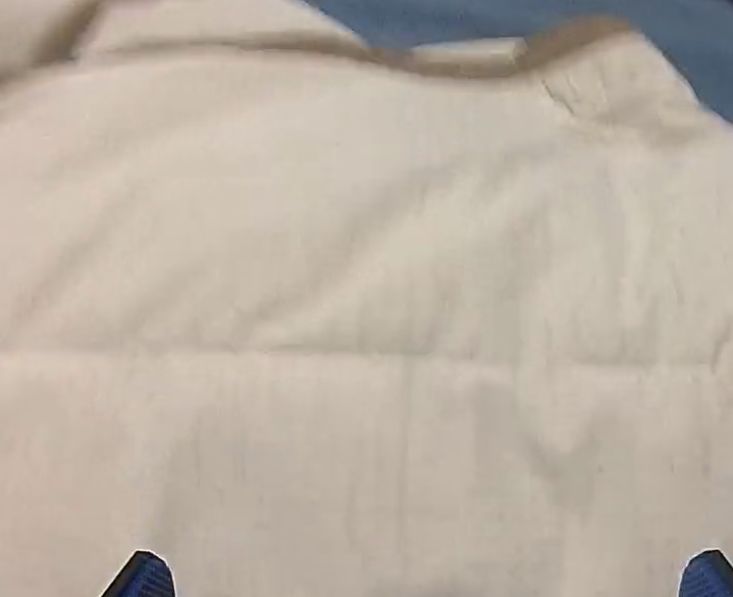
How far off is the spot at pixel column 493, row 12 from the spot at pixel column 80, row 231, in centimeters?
roughly 28.7 cm
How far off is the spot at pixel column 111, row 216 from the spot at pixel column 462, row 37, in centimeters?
roughly 24.7 cm
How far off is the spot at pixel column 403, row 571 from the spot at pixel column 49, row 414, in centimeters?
roughly 11.0 cm
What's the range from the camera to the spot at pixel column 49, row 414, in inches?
Estimated at 6.4 in.
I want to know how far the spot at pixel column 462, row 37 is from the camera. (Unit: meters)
Estimated at 0.353 m.
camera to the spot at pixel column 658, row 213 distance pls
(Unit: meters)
Around 0.173 m.
